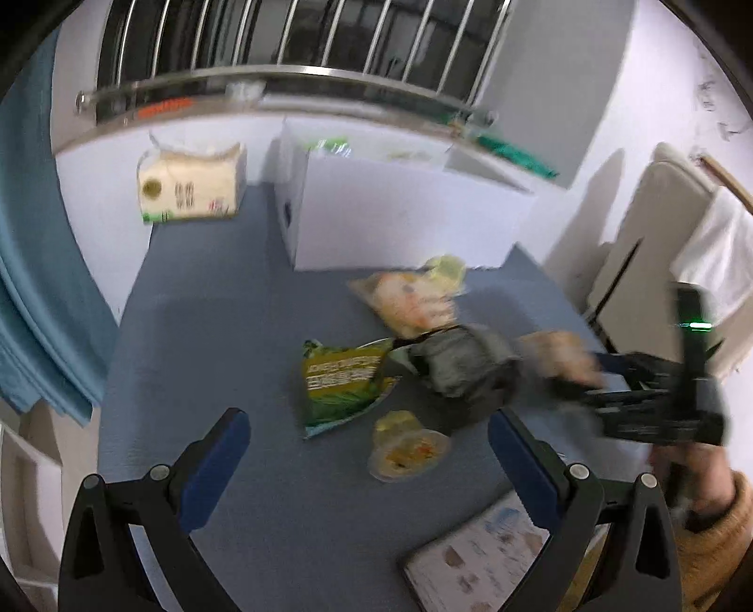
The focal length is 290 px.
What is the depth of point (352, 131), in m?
0.342
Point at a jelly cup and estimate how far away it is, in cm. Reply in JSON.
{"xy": [405, 450], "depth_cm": 15.1}
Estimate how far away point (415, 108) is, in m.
0.807
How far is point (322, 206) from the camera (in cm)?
22.2
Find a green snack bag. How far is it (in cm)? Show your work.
Pixel: (339, 382)
Edge pixels: (304, 388), (392, 385)
Apparent span = sqrt((392 - 304)^2 + (388 - 385)^2) = 88 px
True span: about 5.4 cm
Depth = focal length * true span / apparent span = 290 * 5.4 / 88 = 17.8 cm
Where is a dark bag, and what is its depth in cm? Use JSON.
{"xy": [464, 372], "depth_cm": 17.2}
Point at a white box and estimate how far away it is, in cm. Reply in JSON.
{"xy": [405, 221], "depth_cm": 26.1}
